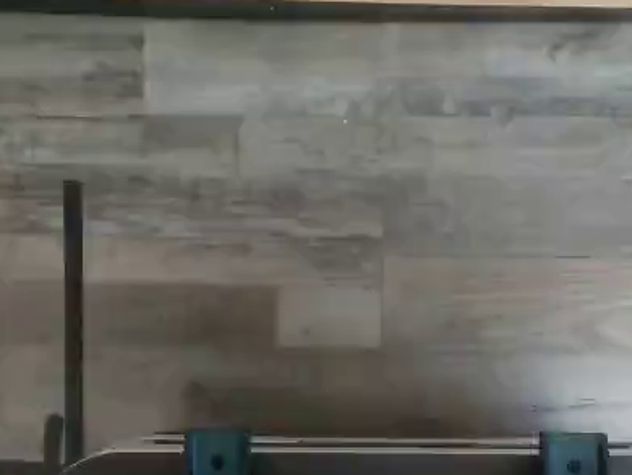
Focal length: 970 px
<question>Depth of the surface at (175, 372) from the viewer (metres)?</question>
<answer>0.99 metres.</answer>
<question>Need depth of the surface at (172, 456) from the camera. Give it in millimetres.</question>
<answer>658 millimetres.</answer>
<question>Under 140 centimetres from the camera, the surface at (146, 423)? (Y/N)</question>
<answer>Y.</answer>
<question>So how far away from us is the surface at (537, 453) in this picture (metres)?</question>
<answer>0.65 metres.</answer>
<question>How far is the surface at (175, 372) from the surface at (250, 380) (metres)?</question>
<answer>0.08 metres.</answer>
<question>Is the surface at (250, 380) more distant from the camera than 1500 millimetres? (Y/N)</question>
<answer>N.</answer>
